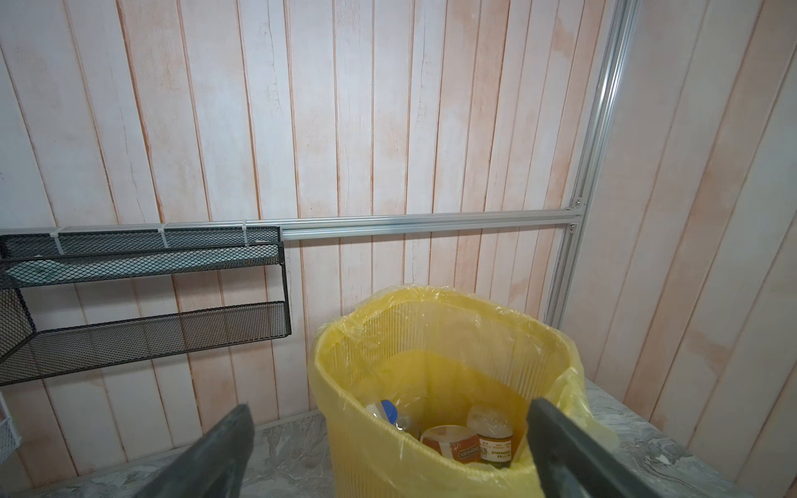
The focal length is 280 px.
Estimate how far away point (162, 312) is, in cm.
45.9
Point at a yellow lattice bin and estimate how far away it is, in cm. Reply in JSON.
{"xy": [433, 350], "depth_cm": 44.3}
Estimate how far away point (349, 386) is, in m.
0.345
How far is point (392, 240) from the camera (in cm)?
57.7
